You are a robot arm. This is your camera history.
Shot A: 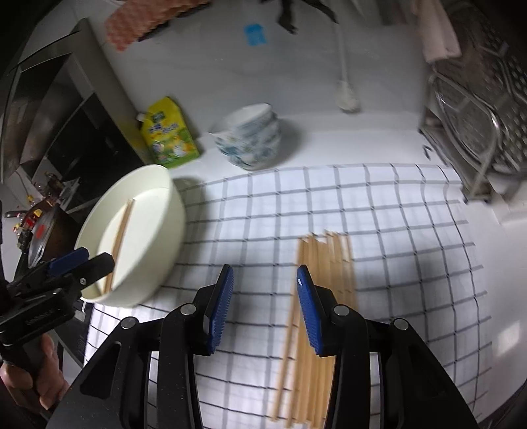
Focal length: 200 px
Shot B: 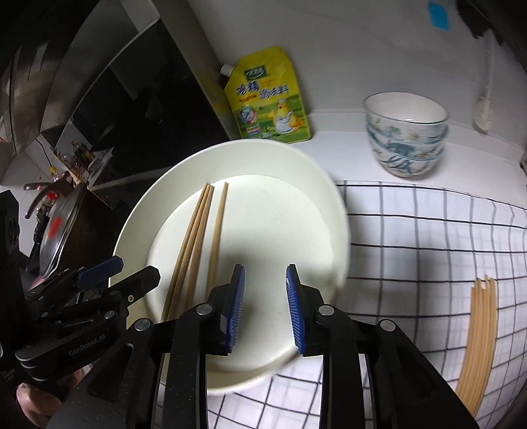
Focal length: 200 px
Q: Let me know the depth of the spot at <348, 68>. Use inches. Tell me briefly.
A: Approximately 8.7 inches.
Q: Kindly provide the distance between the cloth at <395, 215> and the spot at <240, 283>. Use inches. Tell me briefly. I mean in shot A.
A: Roughly 9.3 inches in a straight line.
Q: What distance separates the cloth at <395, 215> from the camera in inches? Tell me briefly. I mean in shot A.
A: 9.7 inches from the camera.
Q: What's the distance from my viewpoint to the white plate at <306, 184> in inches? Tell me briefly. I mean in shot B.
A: 8.9 inches, roughly.
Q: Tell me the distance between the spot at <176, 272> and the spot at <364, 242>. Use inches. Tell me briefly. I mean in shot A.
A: Estimated: 10.9 inches.
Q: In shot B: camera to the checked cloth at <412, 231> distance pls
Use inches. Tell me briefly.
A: Estimated at 7.6 inches.
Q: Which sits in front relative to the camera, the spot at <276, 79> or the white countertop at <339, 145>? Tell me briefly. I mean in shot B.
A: the spot at <276, 79>
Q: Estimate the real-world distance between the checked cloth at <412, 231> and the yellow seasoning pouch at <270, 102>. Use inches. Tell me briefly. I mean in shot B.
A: They're about 11.3 inches apart.
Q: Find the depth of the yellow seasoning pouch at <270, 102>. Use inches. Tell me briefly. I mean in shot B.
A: I'd estimate 11.6 inches.
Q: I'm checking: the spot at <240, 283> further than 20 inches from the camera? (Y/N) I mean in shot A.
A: N
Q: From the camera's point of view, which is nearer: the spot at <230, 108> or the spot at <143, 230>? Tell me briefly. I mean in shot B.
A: The spot at <143, 230> is in front.
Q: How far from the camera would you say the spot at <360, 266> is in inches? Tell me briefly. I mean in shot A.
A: Maybe 8.9 inches.
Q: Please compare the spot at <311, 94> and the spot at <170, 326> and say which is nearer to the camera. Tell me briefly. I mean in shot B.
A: The spot at <170, 326> is closer.
